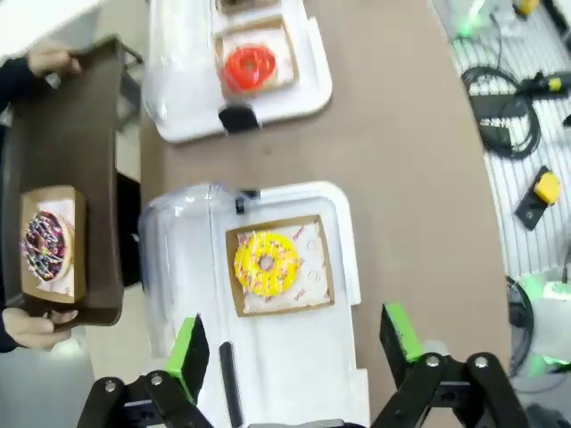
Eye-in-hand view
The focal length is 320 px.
Which is closer to where the photo was taken from, the sprinkled donut at (46, 242) or the paper box at (268, 31)?
(1) the sprinkled donut (2) the paper box
(1) the sprinkled donut
Determine whether the yellow donut at (268, 249) is narrower than 4.5cm.
(1) No (2) Yes
(1) No
